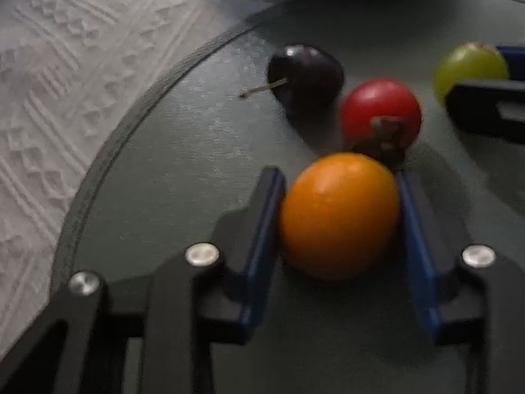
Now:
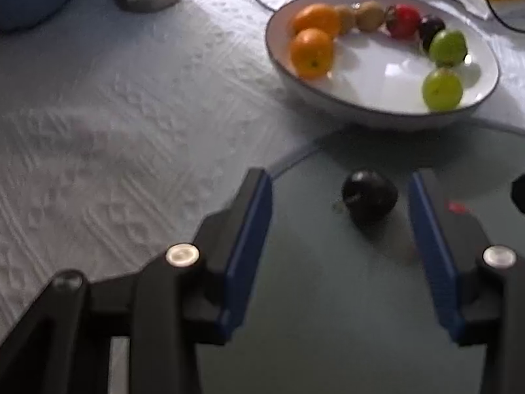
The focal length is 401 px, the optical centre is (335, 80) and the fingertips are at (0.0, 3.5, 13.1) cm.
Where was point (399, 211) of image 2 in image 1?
[346, 96]
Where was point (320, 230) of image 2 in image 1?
[248, 126]
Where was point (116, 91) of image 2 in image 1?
[32, 5]
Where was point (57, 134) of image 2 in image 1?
out of view
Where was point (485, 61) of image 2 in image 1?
out of view
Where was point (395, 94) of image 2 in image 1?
out of view
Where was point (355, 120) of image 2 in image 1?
out of view
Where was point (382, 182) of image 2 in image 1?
[321, 59]
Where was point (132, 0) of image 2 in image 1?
out of view
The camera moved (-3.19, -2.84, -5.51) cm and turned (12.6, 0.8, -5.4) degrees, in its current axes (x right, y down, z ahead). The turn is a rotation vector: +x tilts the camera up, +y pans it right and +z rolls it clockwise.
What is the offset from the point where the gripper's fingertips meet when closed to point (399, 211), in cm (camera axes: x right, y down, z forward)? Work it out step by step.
Same point in image 1: (346, 96)
Lens distortion: small
With the camera's turn undone = (346, 96) rotated by (-12.6, -0.8, 5.4) degrees = (335, 187)
Disparity in x = 335 - 399 = -64 px
Pixels from centre = 335 - 335 = 0 px
Depth = (focal length * move right - pixels from centre * move ahead) / disparity = (401 * (-3.19) - 0 * (-5.51)) / (-64) = (-1279.19 - 0) / (-64) = -1279.19 / (-64) = 20.0 cm
Right of the camera ~ 3.4 cm
Down from the camera ~ 6.9 cm
From the fingertips = (right, down, depth) - fingertips = (3.4, 6.9, 20.0) - (0.0, 3.5, 13.1) = (3.4, 3.4, 6.9) cm
Between the fingers? no
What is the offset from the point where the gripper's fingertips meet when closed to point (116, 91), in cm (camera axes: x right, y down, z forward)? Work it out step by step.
Same point in image 1: (32, 5)
Lens distortion: too large to triangulate
Depth ~ 25.0 cm
Right of the camera ~ -15.3 cm
Down from the camera ~ 0.8 cm
From the fingertips = (right, down, depth) - fingertips = (-15.3, 0.8, 25.0) - (0.0, 3.5, 13.1) = (-15.3, -2.7, 11.9) cm
Between the fingers? no
